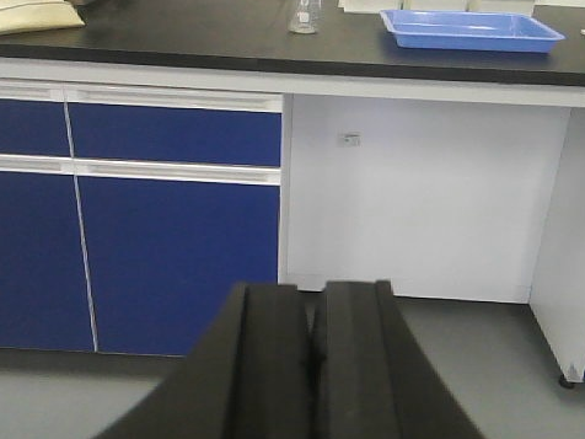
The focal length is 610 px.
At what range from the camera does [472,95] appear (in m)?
1.02

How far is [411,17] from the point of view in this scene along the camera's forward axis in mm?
1286

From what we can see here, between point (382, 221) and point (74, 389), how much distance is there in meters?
0.81

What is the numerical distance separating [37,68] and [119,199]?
0.28 m

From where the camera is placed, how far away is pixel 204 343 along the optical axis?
9.2cm

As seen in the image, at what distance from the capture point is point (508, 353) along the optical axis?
1.51 meters

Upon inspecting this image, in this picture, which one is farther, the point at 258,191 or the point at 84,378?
the point at 84,378

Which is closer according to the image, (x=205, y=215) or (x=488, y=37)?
(x=488, y=37)

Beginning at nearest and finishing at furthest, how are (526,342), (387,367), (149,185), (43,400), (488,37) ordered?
(387,367) → (488,37) → (149,185) → (43,400) → (526,342)

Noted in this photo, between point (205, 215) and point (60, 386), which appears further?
point (60, 386)

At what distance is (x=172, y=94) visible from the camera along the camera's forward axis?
1066 millimetres

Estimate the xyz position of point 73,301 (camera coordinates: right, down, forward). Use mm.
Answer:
(-448, 167, 1280)

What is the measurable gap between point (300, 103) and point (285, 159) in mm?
238

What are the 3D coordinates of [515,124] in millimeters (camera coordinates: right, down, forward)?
(526, -223, 1413)

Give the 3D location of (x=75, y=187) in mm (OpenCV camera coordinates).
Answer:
(-408, -61, 1159)

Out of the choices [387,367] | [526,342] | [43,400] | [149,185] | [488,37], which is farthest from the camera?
[526,342]

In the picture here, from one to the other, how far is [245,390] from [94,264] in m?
1.22

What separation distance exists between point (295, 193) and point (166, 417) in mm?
1463

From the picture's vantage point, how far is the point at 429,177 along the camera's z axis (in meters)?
1.49

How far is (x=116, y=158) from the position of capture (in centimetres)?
113.2

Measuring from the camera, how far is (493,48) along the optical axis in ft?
3.57

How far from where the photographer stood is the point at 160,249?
121.5 cm

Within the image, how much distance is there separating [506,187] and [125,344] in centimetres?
95.9
